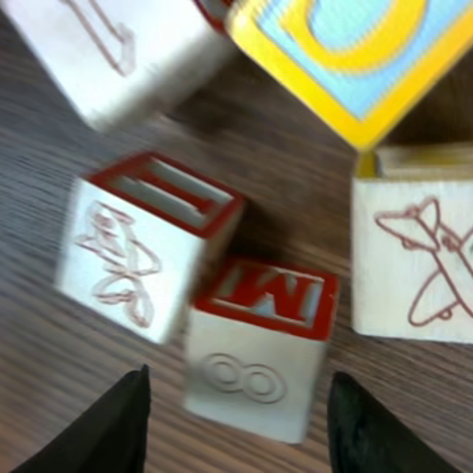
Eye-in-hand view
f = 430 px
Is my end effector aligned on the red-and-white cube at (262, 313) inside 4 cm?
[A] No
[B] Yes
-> B
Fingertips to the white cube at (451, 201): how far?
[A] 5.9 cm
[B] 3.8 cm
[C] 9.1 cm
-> A
